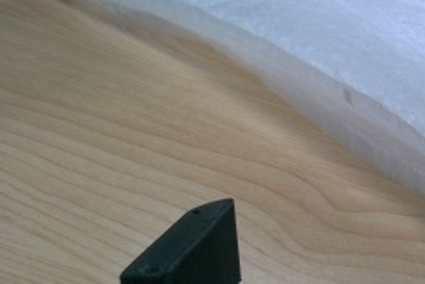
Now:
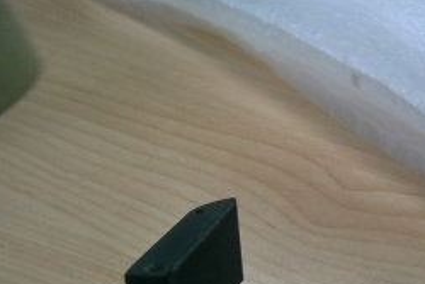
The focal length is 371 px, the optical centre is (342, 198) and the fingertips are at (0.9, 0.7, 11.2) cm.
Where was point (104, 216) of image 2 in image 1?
[87, 243]
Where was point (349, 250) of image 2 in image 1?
[342, 277]
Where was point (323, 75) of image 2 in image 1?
[314, 90]
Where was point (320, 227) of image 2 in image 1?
[312, 252]
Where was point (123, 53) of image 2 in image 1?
[109, 66]
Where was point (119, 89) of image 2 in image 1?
[105, 105]
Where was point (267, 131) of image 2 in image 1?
[258, 149]
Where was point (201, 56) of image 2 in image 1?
[190, 70]
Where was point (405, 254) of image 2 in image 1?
[401, 280]
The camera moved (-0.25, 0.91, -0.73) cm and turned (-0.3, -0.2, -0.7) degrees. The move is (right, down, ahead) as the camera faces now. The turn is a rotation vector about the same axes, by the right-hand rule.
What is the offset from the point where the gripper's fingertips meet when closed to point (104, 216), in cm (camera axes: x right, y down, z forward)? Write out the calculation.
In image 1: (87, 243)
Lens distortion: small
Corrected for the turn = (87, 243) rotated by (0.3, 0.2, 0.7) degrees = (89, 238)
Parallax in y = 238 - 216 = 22 px
Pixels from centre = 238 - 198 = 40 px
Depth = (focal length * move down - pixels from centre * move ahead) / parallax = (371 * 0.91 - 40 * (-0.73)) / 22 = (337.61 - (-29.2)) / 22 = 366.81 / 22 = 16.7 cm
Right of the camera = (x - centre x) * depth / focal length = (104 - 342) * 16.7 / 371 = -10.7 cm
Down from the camera = (y - centre y) * depth / focal length = (216 - 198) * 16.7 / 371 = 0.8 cm
Offset = (right, down, depth) - fingertips = (-10.7, 0.8, 16.7) - (0.9, 0.7, 11.2) = (-11.6, 0.1, 5.5) cm
Is that point where the fingertips would close? no
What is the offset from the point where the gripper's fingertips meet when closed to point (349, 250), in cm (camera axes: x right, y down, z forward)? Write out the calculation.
In image 1: (342, 277)
Lens distortion: small
Corrected for the turn = (342, 277) rotated by (0.3, 0.2, 0.7) degrees = (342, 275)
Parallax in y = 275 - 250 = 25 px
Pixels from centre = 275 - 198 = 77 px
Depth = (focal length * move down - pixels from centre * move ahead) / parallax = (371 * 0.91 - 77 * (-0.73)) / 25 = (337.61 - (-56.21)) / 25 = 393.82 / 25 = 15.8 cm
Right of the camera = (x - centre x) * depth / focal length = (349 - 342) * 15.8 / 371 = 0.3 cm
Down from the camera = (y - centre y) * depth / focal length = (250 - 198) * 15.8 / 371 = 2.2 cm
Offset = (right, down, depth) - fingertips = (0.3, 2.2, 15.8) - (0.9, 0.7, 11.2) = (-0.6, 1.5, 4.6) cm
Is that point where the fingertips would close? no
